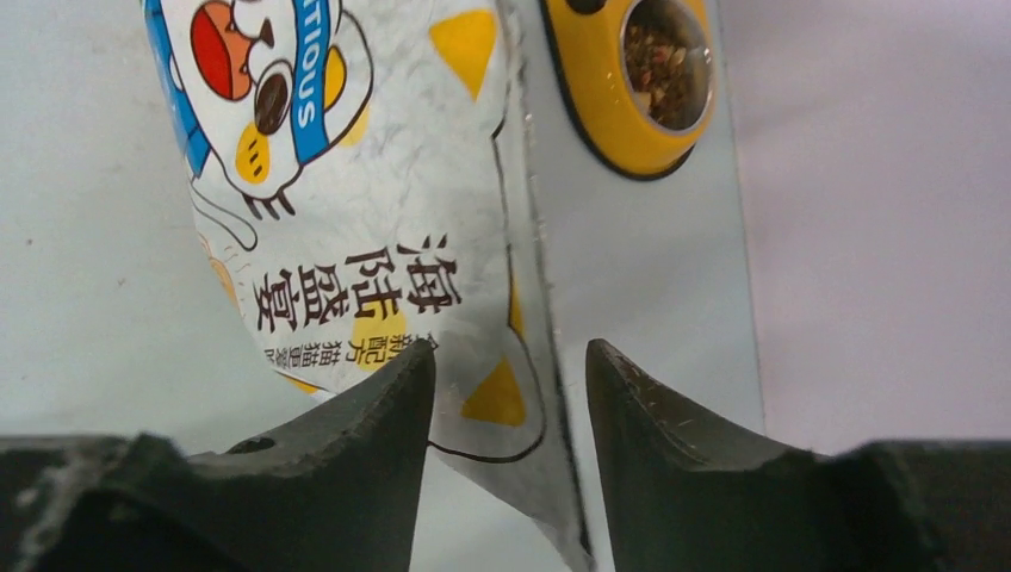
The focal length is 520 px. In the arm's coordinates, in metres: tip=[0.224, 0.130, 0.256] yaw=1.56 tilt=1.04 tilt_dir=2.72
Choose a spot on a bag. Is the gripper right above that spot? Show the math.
Bag: pixel (348, 113)
Spot straight below the gripper: (507, 348)
Offset right in the picture ≈ -0.036 m
Offset up in the picture ≈ 0.072 m
Picture right, in the arm's axes = (cos(yaw), sin(yaw)) = (cos(1.56), sin(1.56)) = (0.011, 1.000)
Picture up, in the arm's axes = (-sin(yaw), cos(yaw)) = (-1.000, 0.011)
Move = offset right × picture right + offset up × picture up = -0.036 × (0.011, 1.000) + 0.072 × (-1.000, 0.011) = (-0.072, -0.035) m
New position = tip + move = (0.224, 0.130) + (-0.072, -0.035) = (0.152, 0.095) m
Length of the move = √((-0.072)² + (-0.035)²) = 0.080 m
Lined up (within 0.02 m)? 0.080 ≥ 0.02, so no
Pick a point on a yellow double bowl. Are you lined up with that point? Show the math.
Yellow double bowl: pixel (644, 149)
Spot straight below the gripper: (507, 348)
Offset right in the picture ≈ 0.310 m
Offset up in the picture ≈ 0.163 m
Picture right, in the arm's axes = (cos(yaw), sin(yaw)) = (cos(1.56), sin(1.56)) = (0.011, 1.000)
Picture up, in the arm's axes = (-sin(yaw), cos(yaw)) = (-1.000, 0.011)
Move = offset right × picture right + offset up × picture up = 0.310 × (0.011, 1.000) + 0.163 × (-1.000, 0.011) = (-0.160, 0.312) m
New position = tip + move = (0.224, 0.130) + (-0.160, 0.312) = (0.064, 0.442) m
Length of the move = √((-0.160)² + 0.312²) = 0.351 m
Lined up (within 0.02 m)? 0.351 ≥ 0.02, so no
